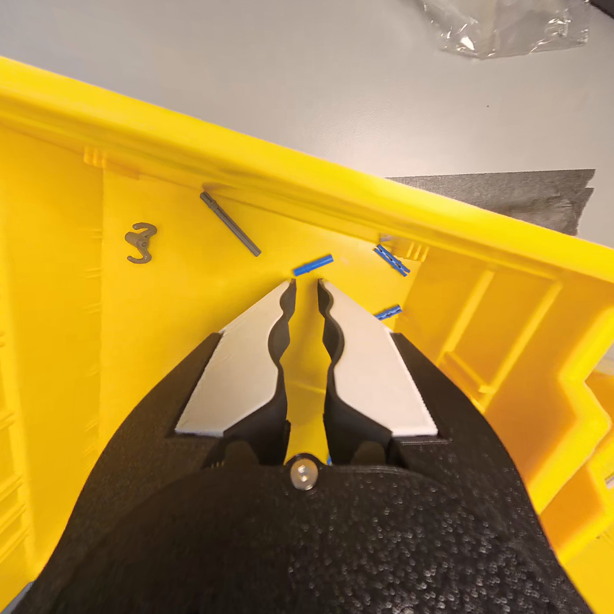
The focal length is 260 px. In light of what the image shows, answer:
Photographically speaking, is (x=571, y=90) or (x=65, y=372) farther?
(x=65, y=372)

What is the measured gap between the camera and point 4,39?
4.88 inches

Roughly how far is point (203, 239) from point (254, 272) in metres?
0.034

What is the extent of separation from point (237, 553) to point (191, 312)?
5.53 inches

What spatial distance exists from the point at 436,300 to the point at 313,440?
0.137m

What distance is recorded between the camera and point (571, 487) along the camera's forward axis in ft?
0.259

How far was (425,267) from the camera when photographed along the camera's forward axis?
0.142 meters

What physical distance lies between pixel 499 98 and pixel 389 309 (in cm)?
11.5

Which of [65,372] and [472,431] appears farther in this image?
[65,372]

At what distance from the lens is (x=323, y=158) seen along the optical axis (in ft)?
0.444

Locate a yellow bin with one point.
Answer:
(299, 196)

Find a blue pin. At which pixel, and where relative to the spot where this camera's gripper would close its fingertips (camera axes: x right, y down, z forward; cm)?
(312, 265), offset (0.3, -0.9, -0.5)

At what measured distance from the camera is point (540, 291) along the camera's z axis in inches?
3.07

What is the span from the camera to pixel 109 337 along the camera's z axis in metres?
0.170

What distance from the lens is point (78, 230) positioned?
0.136m

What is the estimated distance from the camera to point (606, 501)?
0.238 feet

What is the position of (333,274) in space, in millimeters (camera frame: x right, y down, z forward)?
(15, -19, 152)

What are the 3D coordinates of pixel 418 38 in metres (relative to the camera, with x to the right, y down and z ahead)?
(0.051, -0.123, 0.118)
